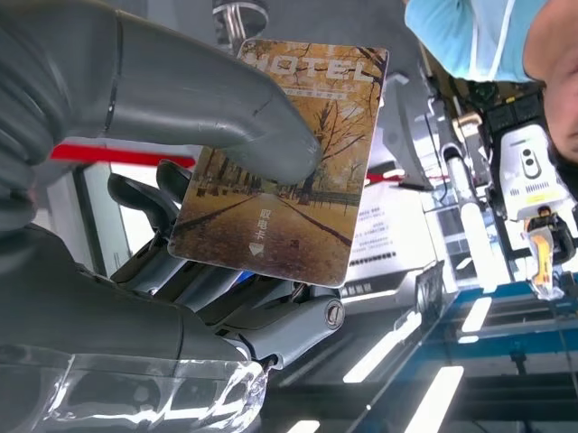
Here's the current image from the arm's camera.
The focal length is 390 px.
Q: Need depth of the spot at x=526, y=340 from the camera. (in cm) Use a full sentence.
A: In this image, the depth of the spot at x=526, y=340 is roughly 376.1 centimetres.
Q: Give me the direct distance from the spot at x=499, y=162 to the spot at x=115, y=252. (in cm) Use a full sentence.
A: The distance from the spot at x=499, y=162 to the spot at x=115, y=252 is 301.9 centimetres.
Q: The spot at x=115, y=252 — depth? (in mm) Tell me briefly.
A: The spot at x=115, y=252 sits 3392 millimetres from the camera.
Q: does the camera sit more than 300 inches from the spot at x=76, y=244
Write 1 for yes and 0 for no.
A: 0
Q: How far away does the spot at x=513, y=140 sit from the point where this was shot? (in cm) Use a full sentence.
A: The spot at x=513, y=140 lies at roughly 161.0 centimetres from the camera.
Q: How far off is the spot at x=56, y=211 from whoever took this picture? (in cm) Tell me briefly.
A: The depth of the spot at x=56, y=211 is 390.3 centimetres.
